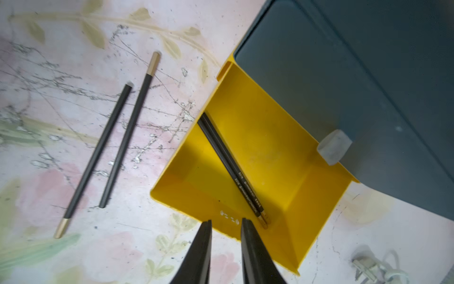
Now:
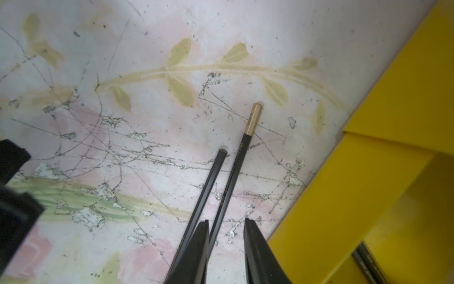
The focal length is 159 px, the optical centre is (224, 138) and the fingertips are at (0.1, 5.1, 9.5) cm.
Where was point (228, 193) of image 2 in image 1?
[131, 123]
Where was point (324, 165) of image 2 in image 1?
[207, 105]
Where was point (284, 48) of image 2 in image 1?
[177, 18]
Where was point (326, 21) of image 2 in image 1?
[205, 6]
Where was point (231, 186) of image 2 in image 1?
[134, 117]
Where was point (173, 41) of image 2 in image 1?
out of view
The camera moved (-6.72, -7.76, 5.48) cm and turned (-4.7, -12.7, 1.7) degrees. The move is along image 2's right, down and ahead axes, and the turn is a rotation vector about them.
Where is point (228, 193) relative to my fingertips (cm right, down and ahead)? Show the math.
In image 1: (131, 123)
Lens distortion: small
Without the rotation = (131, 123) rotated by (4.7, 12.7, -1.7) degrees = (172, 114)
Disparity in y = 114 - 193 = -79 px
Pixels from centre = 114 - 138 = -24 px
Depth = (focal length * move down - pixels from centre * move ahead) / disparity = (159 * (-7.76) - (-24) * 5.48) / (-79) = (-1233.84 - (-131.52)) / (-79) = -1102.32 / (-79) = 14.0 cm
Right of the camera: about 0.3 cm
Down from the camera: about 4.4 cm
From the fingertips = (right, down, depth) - fingertips = (0.3, 4.4, 14.0) - (0.1, 5.1, 9.5) = (0.2, -0.7, 4.5) cm
Between the fingers? no
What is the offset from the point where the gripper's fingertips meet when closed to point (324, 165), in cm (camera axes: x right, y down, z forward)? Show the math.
In image 1: (207, 105)
Lens distortion: small
Without the rotation = (207, 105) rotated by (4.7, 12.7, -1.7) degrees = (241, 91)
Disparity in x = 241 - 324 = -83 px
Pixels from centre = 241 - 224 = 17 px
Depth = (focal length * move right - pixels from centre * move ahead) / disparity = (159 * (-6.72) - 17 * 5.48) / (-83) = (-1068.48 - 93.16) / (-83) = -1161.64 / (-83) = 14.0 cm
Right of the camera: about 8.8 cm
Down from the camera: about 2.2 cm
From the fingertips = (right, down, depth) - fingertips = (8.8, 2.2, 14.0) - (0.1, 5.1, 9.5) = (8.7, -2.9, 4.5) cm
Between the fingers? no
